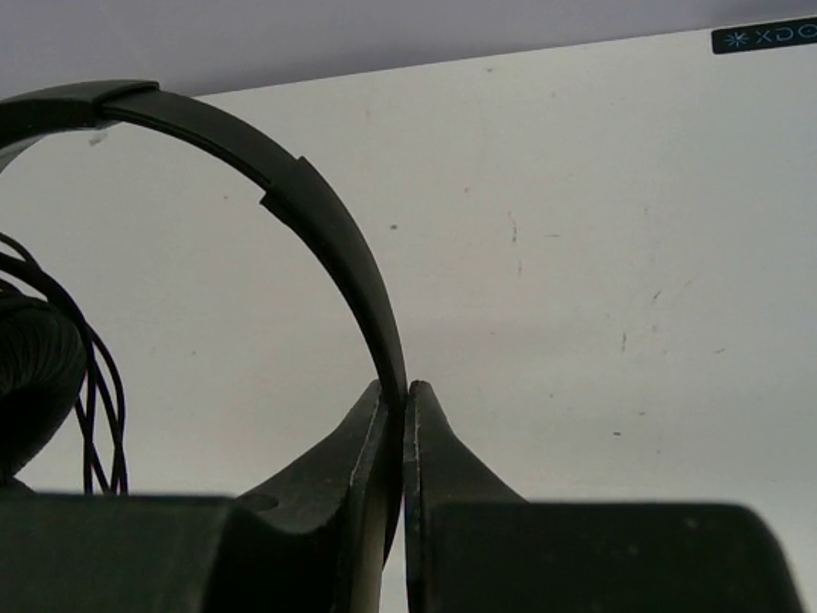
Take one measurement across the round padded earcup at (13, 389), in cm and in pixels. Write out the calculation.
Actual size ≈ 5.0 cm
Endpoints: (13, 295), (13, 474)
Size in pixels = 474 - 295 = 179 px
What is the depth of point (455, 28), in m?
0.604
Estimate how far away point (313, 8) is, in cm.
61.2
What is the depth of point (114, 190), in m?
0.691
